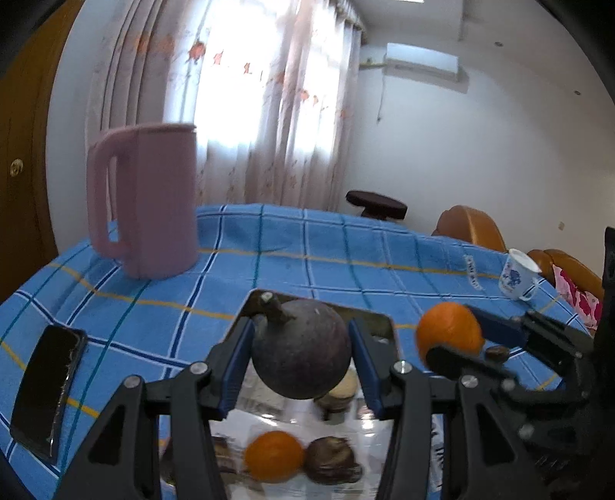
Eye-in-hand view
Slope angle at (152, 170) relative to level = 89°
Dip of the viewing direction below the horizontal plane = 25°
